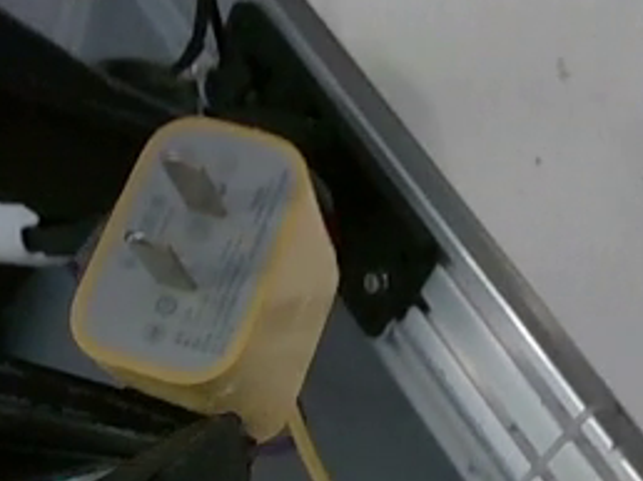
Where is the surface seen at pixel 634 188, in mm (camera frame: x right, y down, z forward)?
(123, -21, 376)

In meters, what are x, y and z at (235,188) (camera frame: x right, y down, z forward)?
(-0.013, -0.008, 0.157)

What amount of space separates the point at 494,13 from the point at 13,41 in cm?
28.9

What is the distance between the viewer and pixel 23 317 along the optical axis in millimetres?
899

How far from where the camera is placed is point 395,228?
18.86 inches

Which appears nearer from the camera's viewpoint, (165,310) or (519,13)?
(165,310)

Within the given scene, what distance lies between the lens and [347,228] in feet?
1.66

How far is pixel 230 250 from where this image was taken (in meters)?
0.15

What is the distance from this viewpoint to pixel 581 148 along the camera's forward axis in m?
0.39

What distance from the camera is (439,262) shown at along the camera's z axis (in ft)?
1.54

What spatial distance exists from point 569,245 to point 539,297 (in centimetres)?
3.2

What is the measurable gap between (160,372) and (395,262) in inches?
13.36

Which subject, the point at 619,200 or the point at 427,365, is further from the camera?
the point at 427,365

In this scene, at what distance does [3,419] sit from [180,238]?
0.04 meters

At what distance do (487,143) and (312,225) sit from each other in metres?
0.29

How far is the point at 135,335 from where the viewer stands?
5.90 inches

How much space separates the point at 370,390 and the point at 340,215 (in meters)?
0.10

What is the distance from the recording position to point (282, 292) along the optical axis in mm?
155

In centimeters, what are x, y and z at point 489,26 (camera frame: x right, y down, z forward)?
(7.4, -9.3, 42.9)

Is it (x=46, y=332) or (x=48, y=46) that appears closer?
(x=48, y=46)

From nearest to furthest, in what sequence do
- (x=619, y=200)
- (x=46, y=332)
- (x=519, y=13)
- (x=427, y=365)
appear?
(x=619, y=200)
(x=519, y=13)
(x=427, y=365)
(x=46, y=332)

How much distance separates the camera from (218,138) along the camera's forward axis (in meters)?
0.16

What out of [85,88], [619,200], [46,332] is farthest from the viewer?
[46,332]
